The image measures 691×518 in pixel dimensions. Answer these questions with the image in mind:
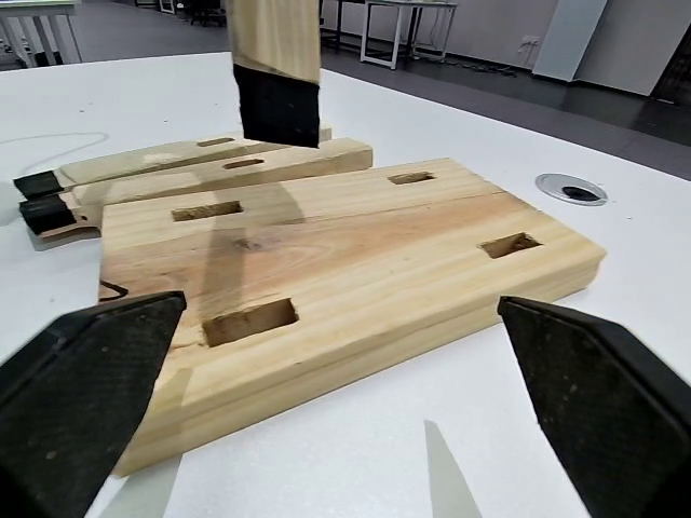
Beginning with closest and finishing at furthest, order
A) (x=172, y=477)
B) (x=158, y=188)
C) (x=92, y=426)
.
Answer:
(x=92, y=426)
(x=172, y=477)
(x=158, y=188)

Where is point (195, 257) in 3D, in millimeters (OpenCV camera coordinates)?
(-66, -9, 146)

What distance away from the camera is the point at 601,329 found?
0.064m

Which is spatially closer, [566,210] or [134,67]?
[566,210]

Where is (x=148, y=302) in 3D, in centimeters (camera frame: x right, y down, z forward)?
(-4.9, 0.6, 8.2)

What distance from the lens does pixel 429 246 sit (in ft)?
0.546

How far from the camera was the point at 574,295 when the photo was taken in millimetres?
185

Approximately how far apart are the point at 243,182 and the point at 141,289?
0.368ft

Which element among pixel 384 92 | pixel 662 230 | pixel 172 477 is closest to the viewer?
pixel 172 477

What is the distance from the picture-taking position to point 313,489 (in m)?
0.104

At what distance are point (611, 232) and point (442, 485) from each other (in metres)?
0.232

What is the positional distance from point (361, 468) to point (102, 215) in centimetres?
19.1

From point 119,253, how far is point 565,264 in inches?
8.34

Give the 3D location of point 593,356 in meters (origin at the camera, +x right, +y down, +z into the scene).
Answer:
(0.048, 0.015, 0.063)

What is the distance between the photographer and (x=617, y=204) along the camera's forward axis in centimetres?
27.4

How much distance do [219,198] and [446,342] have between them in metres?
0.145

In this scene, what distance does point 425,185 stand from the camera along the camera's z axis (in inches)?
8.62

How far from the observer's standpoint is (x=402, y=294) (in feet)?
0.456

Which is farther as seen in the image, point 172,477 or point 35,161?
point 35,161

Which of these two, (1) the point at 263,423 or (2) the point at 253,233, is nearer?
(1) the point at 263,423

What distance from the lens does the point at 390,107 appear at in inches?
17.33

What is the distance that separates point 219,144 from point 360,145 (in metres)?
0.113

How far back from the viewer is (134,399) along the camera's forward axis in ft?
0.252
